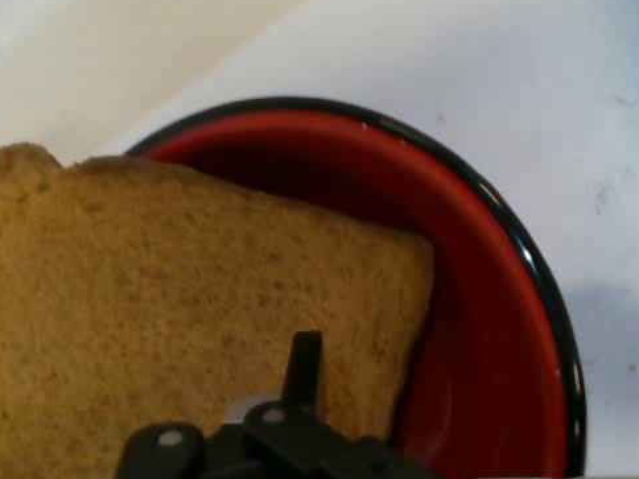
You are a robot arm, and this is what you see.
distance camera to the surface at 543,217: 0.236 metres
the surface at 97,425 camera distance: 0.203 metres
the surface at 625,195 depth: 0.227 metres
